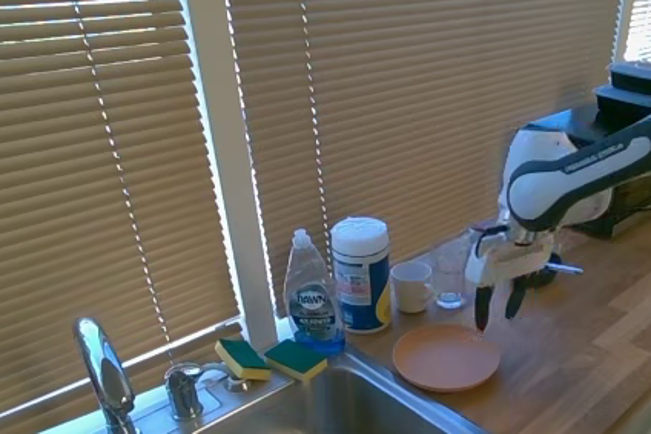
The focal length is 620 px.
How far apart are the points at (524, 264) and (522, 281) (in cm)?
4.7
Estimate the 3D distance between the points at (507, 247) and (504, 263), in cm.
2.8
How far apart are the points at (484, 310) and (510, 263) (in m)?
0.09
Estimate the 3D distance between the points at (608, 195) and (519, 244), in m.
0.16
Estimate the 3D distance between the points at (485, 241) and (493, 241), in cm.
1.4
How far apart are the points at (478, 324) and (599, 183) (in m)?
0.37
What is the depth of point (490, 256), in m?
0.97
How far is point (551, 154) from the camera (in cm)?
93.2
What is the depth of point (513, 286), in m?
1.11
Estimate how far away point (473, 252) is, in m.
0.98
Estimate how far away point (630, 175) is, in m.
0.77
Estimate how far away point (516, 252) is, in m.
1.03
